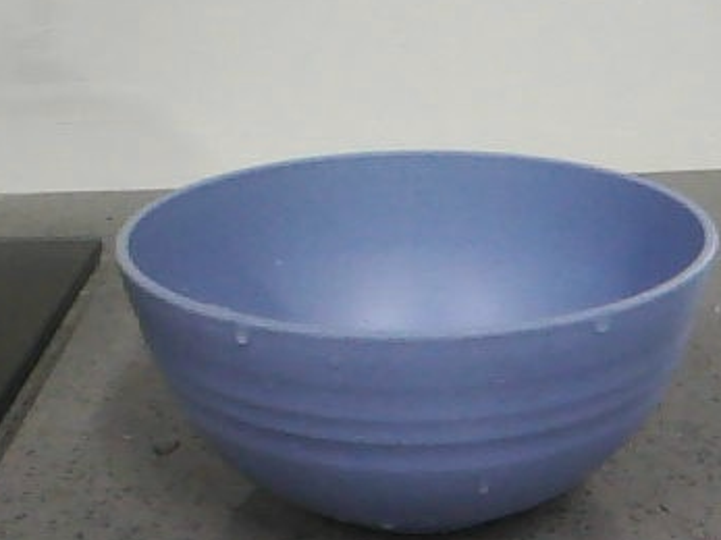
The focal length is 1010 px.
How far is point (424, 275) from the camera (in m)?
0.332
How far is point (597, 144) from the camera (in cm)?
59.0
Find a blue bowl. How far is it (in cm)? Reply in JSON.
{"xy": [418, 352], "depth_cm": 19.5}
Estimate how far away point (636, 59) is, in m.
0.568
